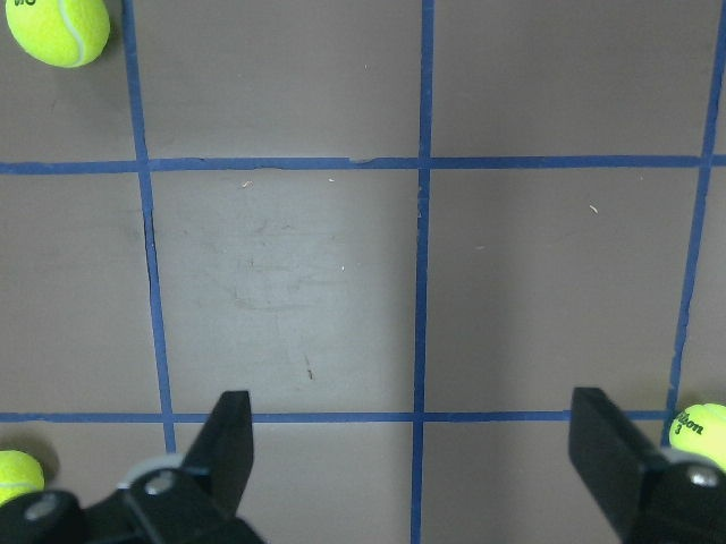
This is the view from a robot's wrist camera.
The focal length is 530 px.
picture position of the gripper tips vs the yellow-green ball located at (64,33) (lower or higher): Lower.
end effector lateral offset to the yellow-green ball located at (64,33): Left 23.8 centimeters.
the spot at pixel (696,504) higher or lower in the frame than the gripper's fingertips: Lower.
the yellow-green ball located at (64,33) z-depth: 37.7 centimeters.
